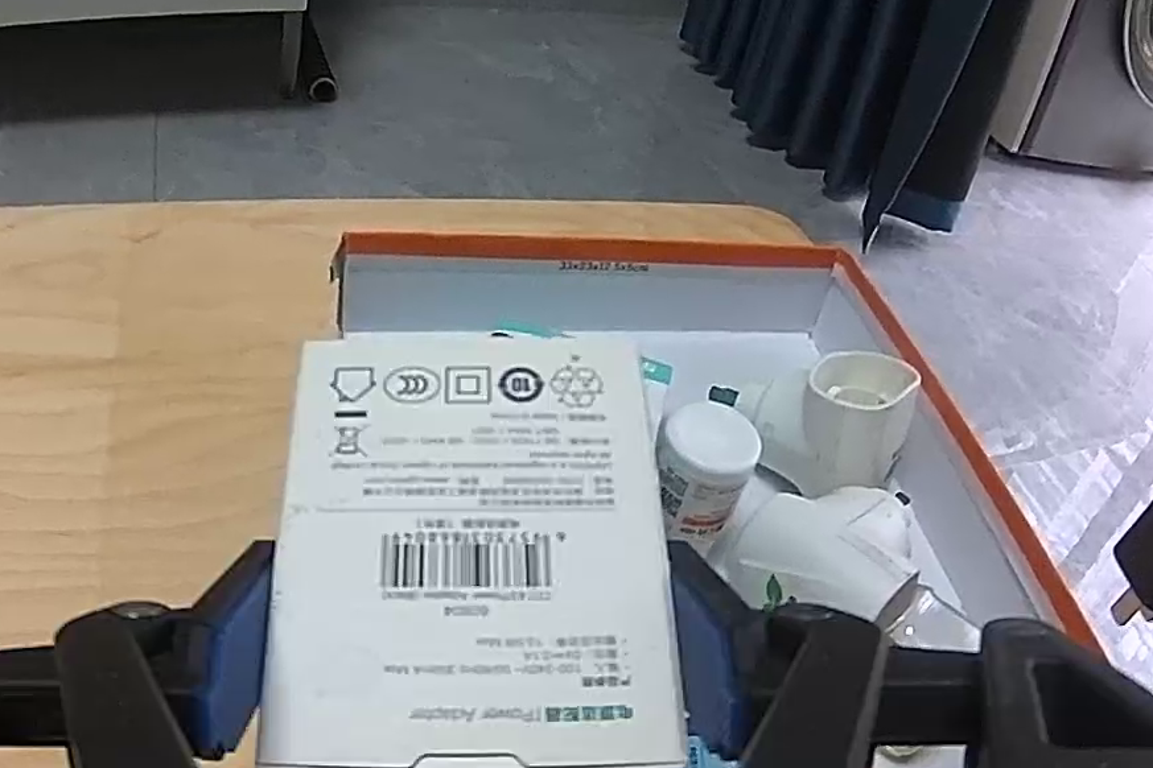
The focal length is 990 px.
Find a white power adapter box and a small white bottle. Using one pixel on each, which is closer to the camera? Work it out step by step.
White power adapter box: pixel (473, 615), depth ≈ 12.9 cm
Small white bottle: pixel (708, 454), depth ≈ 30.5 cm
Compare the depths: 12.9 < 30.5
Closer: white power adapter box
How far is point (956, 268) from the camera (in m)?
1.303
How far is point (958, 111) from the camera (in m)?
1.172
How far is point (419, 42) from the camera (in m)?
1.609
